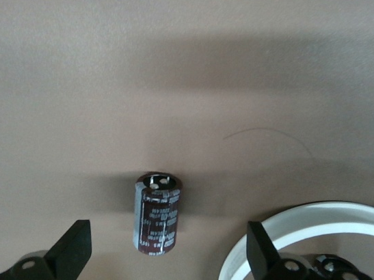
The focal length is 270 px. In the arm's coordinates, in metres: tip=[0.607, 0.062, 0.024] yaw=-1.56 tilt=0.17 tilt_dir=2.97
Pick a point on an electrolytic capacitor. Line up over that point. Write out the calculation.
Electrolytic capacitor: pixel (157, 212)
Going straight down, the gripper lands at: (169, 231)
Error right in the picture ≈ -0.007 m
Error up in the picture ≈ 0.014 m
Picture right, in the arm's axes = (cos(yaw), sin(yaw)) = (cos(-1.56), sin(-1.56)) = (0.011, -1.000)
Picture up, in the arm's axes = (-sin(yaw), cos(yaw)) = (1.000, 0.011)
Move = error right × picture right + error up × picture up = -0.007 × (0.011, -1.000) + 0.014 × (1.000, 0.011) = (0.014, 0.007) m
New position = tip + move = (0.607, 0.062) + (0.014, 0.007) = (0.621, 0.069) m
Length of the move = √(0.014² + 0.007²) = 0.016 m
Lined up to begin with (within 0.02 m)? 0.016 < 0.02, so yes
